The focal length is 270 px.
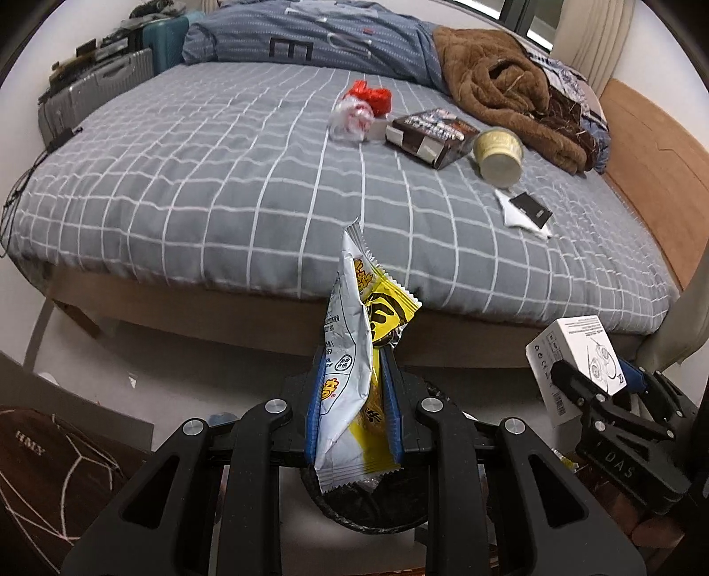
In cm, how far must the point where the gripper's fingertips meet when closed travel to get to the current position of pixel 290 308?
19.5

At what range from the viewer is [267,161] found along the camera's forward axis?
0.263 metres

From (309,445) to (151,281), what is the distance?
10.90 inches

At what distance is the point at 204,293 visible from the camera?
29.5 cm

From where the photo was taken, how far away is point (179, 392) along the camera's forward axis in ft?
1.855

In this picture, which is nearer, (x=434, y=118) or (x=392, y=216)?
(x=392, y=216)

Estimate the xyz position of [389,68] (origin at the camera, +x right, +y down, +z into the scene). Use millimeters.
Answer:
(127, -765, 701)

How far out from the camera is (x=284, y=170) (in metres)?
0.254

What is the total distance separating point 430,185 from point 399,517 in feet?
1.648

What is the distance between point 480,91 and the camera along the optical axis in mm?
616

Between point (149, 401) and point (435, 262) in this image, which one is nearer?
point (435, 262)

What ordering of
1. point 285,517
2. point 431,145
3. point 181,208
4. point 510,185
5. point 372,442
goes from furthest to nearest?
point 285,517 > point 510,185 > point 431,145 > point 181,208 > point 372,442

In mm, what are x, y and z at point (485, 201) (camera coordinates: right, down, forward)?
(166, -112, 299)

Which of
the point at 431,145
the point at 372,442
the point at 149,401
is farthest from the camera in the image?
the point at 149,401

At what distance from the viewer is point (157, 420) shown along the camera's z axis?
51.0 cm

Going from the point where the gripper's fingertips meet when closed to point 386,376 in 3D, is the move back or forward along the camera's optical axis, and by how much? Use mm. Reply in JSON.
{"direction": "back", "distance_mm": 37}

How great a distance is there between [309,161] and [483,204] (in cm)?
21.0

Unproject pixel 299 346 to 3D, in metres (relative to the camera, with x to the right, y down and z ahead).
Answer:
(-0.079, 0.083, 0.399)

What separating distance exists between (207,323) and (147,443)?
1.541 ft

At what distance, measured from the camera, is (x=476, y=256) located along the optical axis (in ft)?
0.837

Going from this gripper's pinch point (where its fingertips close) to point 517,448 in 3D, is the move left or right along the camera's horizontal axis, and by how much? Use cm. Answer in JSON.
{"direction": "right", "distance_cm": 4.4}

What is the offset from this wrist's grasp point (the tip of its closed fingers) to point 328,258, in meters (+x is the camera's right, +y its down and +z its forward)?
(-0.021, -0.064, 0.104)

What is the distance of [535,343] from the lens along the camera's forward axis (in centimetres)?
16.5

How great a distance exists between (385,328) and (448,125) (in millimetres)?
370

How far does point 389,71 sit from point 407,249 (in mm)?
861

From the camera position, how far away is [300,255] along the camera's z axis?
234mm
